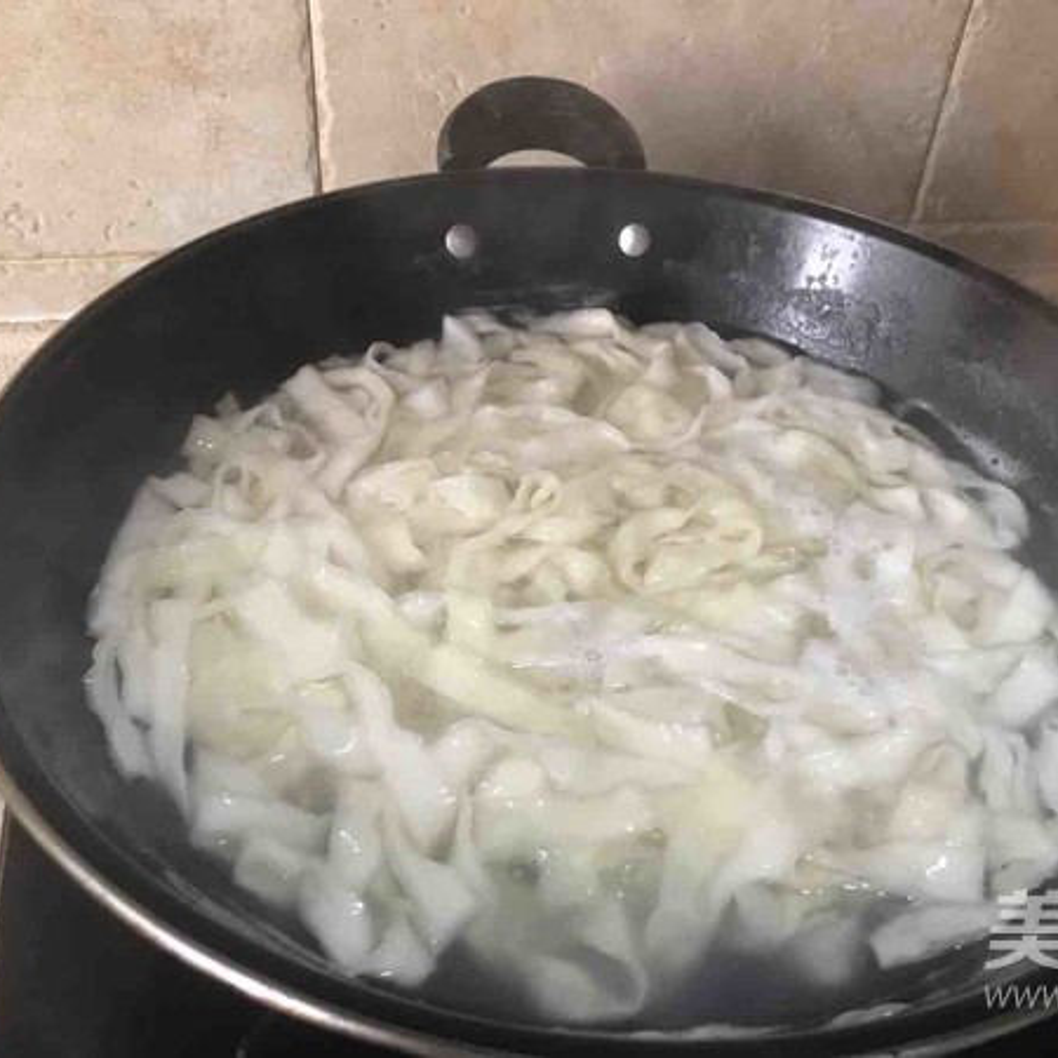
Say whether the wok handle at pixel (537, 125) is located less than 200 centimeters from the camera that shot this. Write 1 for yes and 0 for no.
1
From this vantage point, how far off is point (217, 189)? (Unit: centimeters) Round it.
85 centimeters.
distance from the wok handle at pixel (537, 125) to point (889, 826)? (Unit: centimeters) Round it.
29 centimeters.
